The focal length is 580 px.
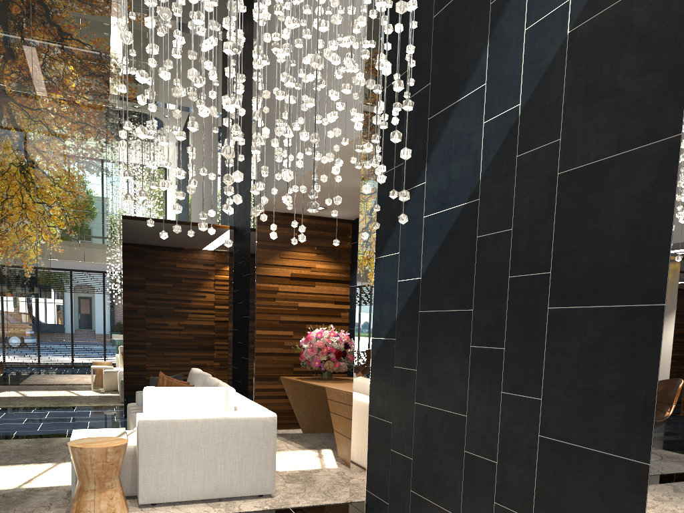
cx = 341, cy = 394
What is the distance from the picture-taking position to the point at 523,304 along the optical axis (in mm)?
2629

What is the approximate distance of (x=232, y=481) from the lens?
14.5 feet

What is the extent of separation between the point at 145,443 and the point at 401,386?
189 centimetres

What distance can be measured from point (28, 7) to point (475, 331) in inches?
264

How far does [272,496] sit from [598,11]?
3.65 metres

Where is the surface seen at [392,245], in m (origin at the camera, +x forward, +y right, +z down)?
(3.81, 0.33, -0.99)

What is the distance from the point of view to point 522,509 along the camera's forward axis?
2.65m

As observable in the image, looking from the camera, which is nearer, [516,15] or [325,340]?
[516,15]

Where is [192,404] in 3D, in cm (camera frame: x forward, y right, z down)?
(446, -116, 7)

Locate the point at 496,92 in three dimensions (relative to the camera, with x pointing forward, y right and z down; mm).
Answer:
(2788, 748, -1463)

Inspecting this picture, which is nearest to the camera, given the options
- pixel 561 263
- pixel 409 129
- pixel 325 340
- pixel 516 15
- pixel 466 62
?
pixel 561 263

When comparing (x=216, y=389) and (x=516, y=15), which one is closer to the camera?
(x=516, y=15)

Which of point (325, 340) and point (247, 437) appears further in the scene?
point (325, 340)

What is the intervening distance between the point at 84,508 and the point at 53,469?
156 centimetres

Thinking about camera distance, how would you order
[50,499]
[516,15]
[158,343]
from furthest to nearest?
[158,343]
[50,499]
[516,15]

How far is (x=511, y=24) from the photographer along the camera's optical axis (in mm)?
2682

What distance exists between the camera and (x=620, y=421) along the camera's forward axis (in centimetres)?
214

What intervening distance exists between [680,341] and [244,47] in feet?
25.1

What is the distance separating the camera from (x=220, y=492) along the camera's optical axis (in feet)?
14.4

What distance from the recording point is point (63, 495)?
4.46m

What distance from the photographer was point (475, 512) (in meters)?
2.99

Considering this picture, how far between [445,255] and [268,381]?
457 cm

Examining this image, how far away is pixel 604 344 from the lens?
221 cm
